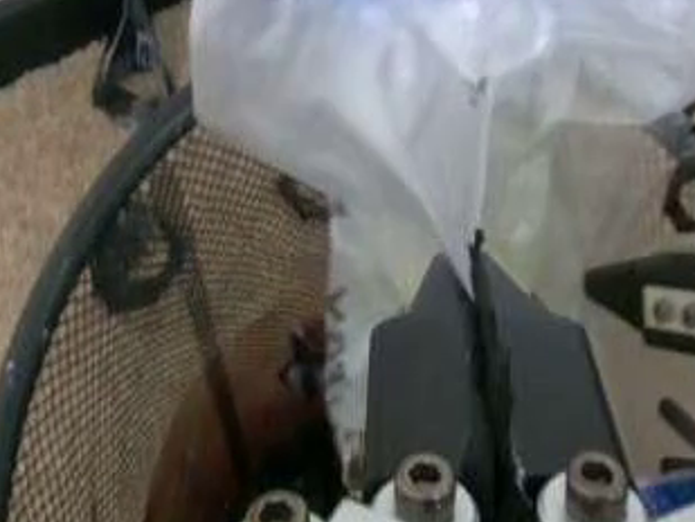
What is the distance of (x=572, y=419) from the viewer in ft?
0.32

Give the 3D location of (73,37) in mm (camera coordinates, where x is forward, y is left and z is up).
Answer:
(511, 184, 113)

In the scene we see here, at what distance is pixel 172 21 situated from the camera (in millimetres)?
535

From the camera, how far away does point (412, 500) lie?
3.34 inches

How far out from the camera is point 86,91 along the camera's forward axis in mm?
512

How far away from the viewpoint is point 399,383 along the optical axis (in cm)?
10.5

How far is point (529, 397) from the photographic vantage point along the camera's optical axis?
0.10 m

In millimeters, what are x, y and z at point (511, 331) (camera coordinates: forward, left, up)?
(112, -26, -8)

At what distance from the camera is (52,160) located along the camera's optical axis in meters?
0.49

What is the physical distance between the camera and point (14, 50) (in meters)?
0.49

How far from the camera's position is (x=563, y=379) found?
0.340ft
